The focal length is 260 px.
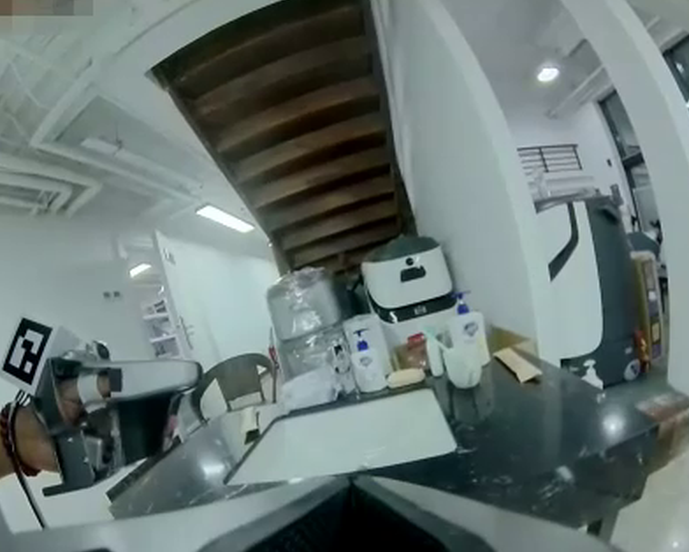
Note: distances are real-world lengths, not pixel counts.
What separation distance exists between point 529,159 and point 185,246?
7.631 meters

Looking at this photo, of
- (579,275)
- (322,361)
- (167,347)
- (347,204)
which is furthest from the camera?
(167,347)

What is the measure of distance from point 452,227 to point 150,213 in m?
2.907

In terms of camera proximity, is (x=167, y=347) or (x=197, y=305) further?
(x=167, y=347)

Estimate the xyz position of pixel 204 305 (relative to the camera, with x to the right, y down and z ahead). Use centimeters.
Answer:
(-171.9, 29.7, 307.7)

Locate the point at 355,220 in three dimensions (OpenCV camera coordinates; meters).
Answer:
(0.107, -0.534, 2.601)

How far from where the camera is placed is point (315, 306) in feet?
5.834

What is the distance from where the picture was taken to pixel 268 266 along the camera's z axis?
17.245 ft

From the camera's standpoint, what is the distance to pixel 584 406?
0.977 feet

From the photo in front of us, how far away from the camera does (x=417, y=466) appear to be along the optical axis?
1.007ft

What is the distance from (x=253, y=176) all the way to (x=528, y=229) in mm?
1875

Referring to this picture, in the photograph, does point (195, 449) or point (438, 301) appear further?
point (438, 301)

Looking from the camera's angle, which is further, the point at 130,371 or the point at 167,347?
the point at 167,347

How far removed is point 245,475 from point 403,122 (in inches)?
95.77

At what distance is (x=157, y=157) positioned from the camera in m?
1.984

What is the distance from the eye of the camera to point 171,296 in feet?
7.439

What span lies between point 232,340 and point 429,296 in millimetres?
2900

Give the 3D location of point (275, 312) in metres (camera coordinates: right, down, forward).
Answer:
(-0.481, 0.238, 1.799)

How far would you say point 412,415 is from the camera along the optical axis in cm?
48.0

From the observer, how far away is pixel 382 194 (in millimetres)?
2378

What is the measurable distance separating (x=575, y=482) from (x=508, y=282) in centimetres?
98.2

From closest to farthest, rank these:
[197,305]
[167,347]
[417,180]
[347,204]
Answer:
[417,180] → [347,204] → [197,305] → [167,347]

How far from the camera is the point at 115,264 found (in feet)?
6.841
